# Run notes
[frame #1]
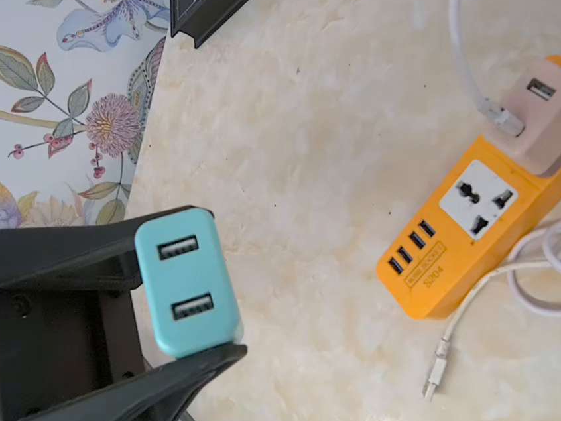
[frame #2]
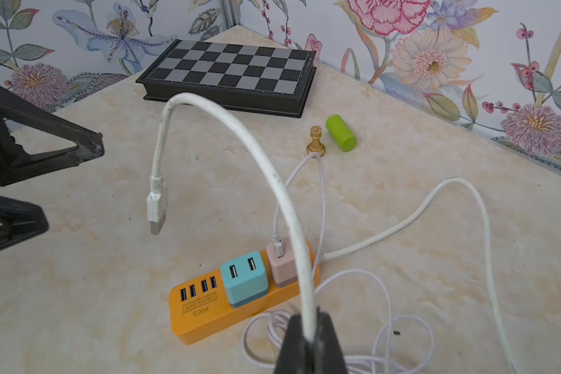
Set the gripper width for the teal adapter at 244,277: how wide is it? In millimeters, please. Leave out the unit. 39
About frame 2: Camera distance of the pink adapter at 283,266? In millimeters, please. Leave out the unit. 298
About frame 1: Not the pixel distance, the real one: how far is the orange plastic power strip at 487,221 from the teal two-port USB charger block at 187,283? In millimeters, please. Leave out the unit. 203
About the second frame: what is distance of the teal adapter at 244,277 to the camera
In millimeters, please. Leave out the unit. 287
